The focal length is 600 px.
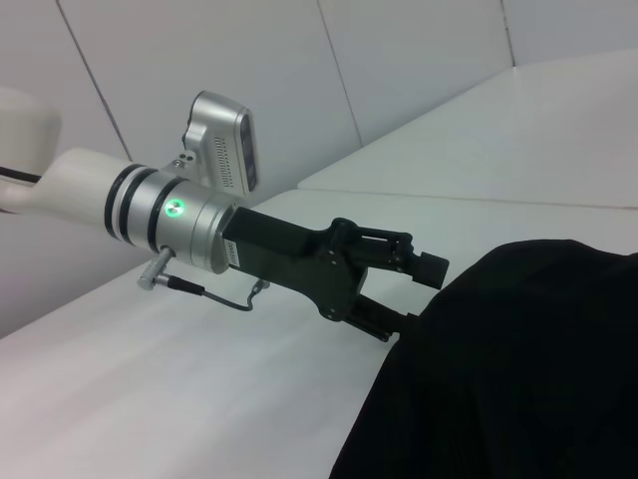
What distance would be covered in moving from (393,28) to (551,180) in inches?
22.43

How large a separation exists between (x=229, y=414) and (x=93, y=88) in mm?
597

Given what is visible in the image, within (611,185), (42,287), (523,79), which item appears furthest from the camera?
(523,79)

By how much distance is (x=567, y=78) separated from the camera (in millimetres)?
1033

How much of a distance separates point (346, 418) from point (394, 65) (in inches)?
33.69

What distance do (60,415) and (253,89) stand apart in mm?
611

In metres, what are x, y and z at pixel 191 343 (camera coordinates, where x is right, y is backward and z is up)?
(-0.126, -0.573, -0.097)

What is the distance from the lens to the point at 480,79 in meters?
1.232

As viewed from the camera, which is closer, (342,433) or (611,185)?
(342,433)

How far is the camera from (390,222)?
69.2 centimetres

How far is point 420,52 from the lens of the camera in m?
1.142

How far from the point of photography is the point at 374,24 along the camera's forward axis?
1.078 meters

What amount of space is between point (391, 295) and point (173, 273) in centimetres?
36.6

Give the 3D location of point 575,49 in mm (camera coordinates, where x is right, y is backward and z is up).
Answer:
(467, -1139, 357)

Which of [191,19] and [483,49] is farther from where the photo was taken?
[483,49]

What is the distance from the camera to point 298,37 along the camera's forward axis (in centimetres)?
100.6

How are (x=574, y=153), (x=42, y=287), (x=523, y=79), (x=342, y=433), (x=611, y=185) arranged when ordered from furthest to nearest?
(x=523, y=79) → (x=42, y=287) → (x=574, y=153) → (x=611, y=185) → (x=342, y=433)

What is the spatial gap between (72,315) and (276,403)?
0.443 metres

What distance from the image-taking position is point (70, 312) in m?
0.782

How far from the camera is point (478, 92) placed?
1179 millimetres

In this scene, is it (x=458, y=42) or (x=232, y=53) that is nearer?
(x=232, y=53)

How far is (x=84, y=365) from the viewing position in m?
0.614

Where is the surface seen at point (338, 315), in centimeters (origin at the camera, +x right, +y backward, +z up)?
(0.9, -39.9, -5.0)
